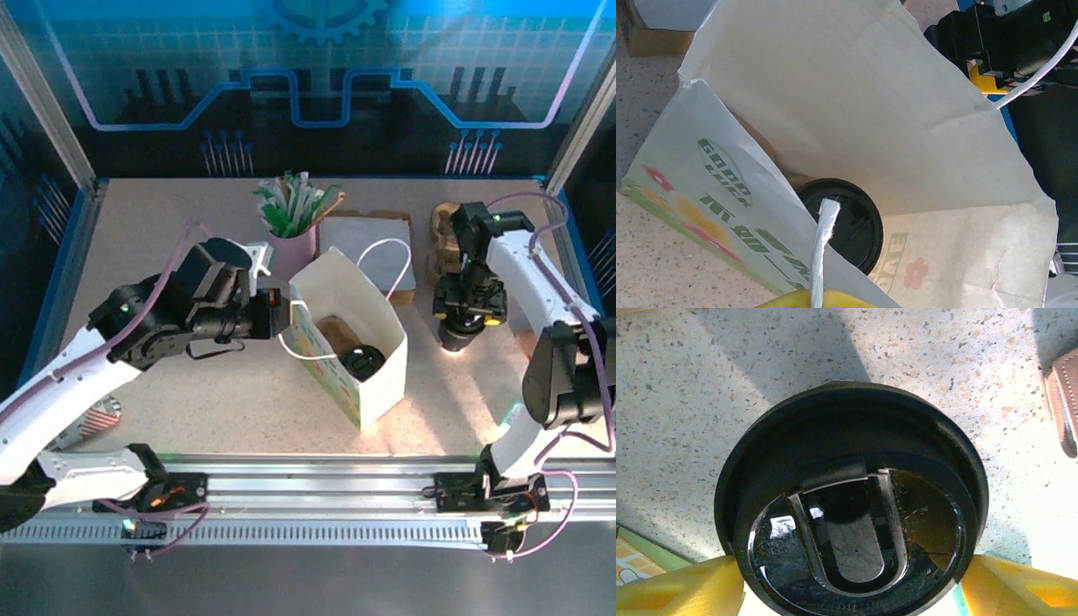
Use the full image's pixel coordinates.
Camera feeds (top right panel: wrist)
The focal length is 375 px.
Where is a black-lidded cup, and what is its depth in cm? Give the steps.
Pixel: (842, 225)
Opposite edges: (822, 178), (877, 262)
Span in pixels = √((877 − 822)² + (262 − 178)²) = 100 px
Real span ≈ 8.0 cm
Distance from the camera = focal length × real span / span in pixels = 375 × 8.0 / 100 = 30.0 cm
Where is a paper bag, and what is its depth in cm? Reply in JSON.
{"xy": [821, 69], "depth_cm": 24.8}
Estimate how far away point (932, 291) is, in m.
0.26
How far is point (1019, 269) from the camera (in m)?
0.23
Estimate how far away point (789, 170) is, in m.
0.39
